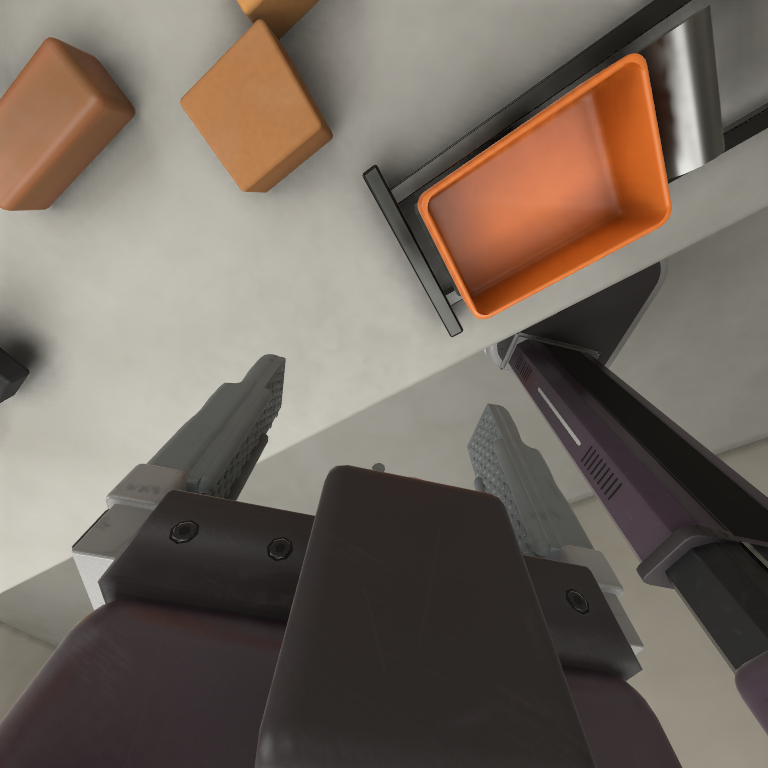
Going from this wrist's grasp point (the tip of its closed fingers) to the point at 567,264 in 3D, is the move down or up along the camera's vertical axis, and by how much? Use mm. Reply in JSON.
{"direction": "up", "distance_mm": 99}

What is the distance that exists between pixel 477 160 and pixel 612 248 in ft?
0.37

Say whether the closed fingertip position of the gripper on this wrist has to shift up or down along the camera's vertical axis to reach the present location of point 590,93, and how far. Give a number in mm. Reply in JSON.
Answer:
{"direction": "up", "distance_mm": 209}

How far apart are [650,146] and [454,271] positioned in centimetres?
13.4

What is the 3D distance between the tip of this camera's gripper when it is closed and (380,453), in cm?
140.8

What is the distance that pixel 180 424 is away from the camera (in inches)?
19.53

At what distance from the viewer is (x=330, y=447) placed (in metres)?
1.52

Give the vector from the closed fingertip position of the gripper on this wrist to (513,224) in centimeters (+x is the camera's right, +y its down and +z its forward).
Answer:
(10.6, -14.0, 10.9)

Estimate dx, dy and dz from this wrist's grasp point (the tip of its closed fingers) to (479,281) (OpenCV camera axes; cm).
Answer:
(8.5, -10.1, 13.2)

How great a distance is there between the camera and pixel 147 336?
426 millimetres

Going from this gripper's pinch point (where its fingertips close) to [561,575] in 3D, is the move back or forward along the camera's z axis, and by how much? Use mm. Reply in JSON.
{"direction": "back", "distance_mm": 86}

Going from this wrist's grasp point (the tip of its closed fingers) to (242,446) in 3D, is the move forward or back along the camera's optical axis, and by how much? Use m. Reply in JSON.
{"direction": "back", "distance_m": 0.047}

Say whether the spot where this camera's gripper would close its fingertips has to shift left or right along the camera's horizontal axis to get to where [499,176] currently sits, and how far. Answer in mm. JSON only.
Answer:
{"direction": "right", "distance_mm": 89}

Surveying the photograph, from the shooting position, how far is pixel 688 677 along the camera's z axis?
1.03 metres

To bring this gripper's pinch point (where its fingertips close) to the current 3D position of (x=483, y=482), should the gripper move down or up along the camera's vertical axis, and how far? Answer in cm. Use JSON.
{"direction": "down", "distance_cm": 3.2}

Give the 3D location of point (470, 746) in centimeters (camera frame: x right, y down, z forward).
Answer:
(0.8, 3.2, 2.9)

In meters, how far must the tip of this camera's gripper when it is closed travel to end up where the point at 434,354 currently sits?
0.28

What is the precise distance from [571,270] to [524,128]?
96 mm

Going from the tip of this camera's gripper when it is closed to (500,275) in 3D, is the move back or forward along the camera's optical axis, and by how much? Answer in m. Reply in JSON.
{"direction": "forward", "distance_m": 0.128}

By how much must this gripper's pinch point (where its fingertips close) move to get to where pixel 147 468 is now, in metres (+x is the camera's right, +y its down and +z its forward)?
(-0.057, 0.011, -0.078)
